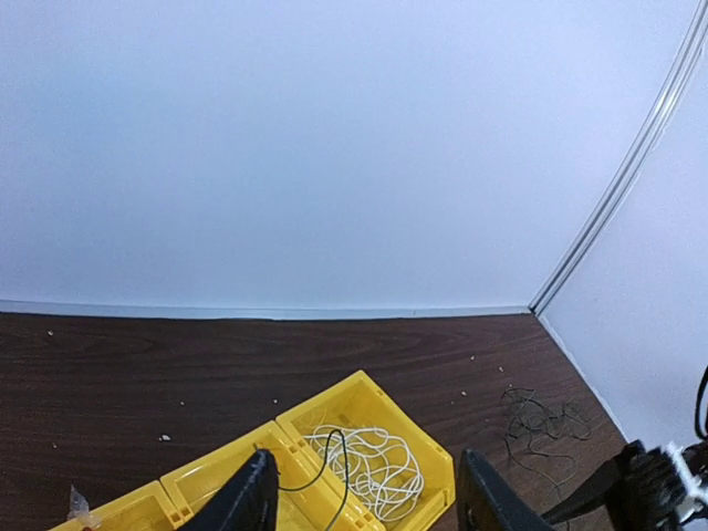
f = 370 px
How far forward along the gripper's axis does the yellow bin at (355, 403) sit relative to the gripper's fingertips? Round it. around 25 centimetres
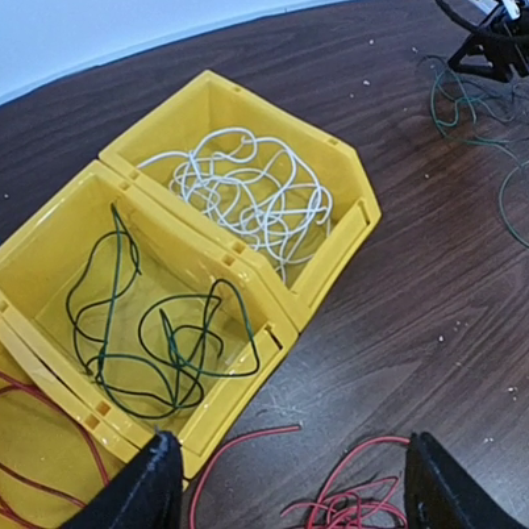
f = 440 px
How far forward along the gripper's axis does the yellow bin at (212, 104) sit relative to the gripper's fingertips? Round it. around 30 centimetres
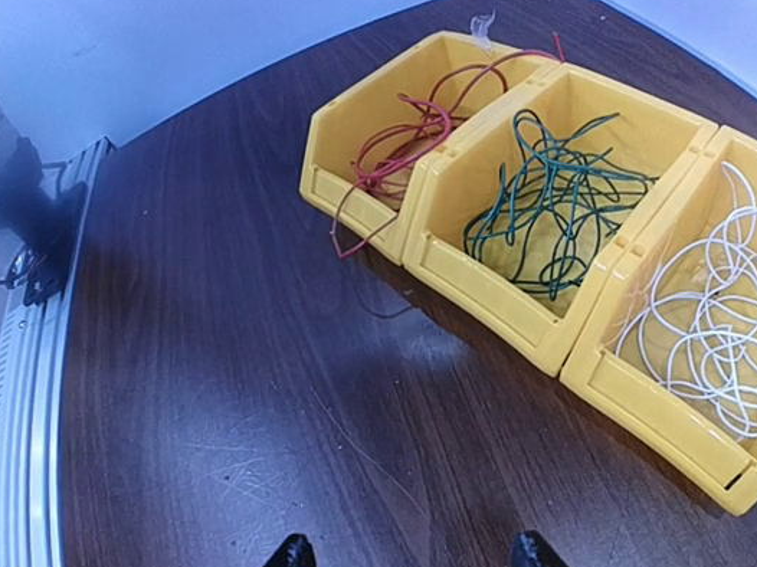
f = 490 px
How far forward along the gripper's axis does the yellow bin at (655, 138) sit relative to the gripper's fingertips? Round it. around 24 centimetres
